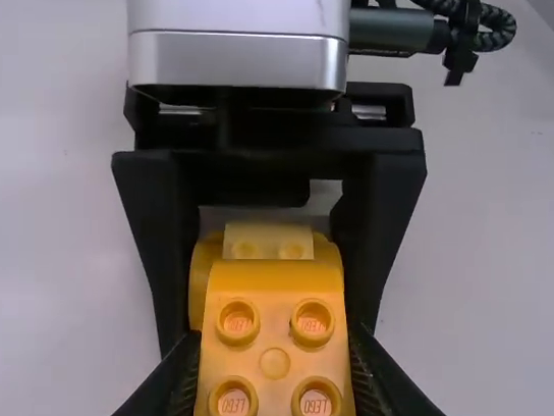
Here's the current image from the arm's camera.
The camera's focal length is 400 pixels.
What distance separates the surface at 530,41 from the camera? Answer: Around 0.319 m.
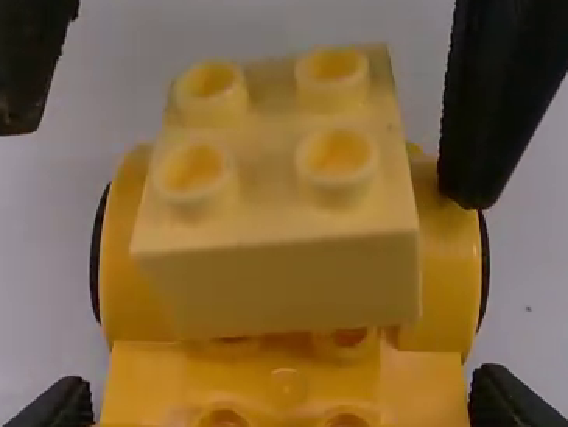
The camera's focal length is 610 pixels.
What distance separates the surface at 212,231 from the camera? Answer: Around 0.071 m.
